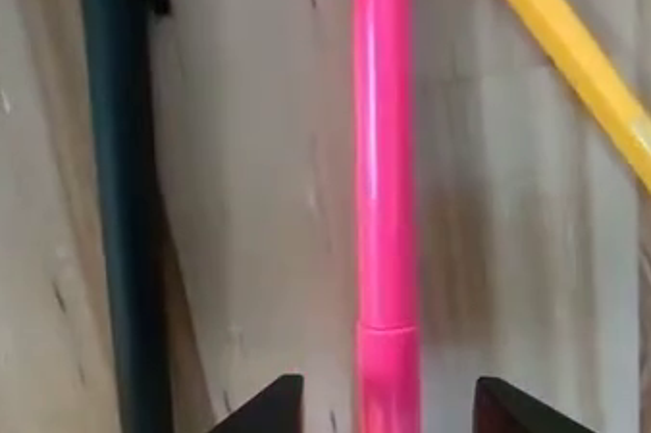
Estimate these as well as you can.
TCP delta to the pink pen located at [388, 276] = 0.00 m to the left, 0.02 m up, 0.01 m forward
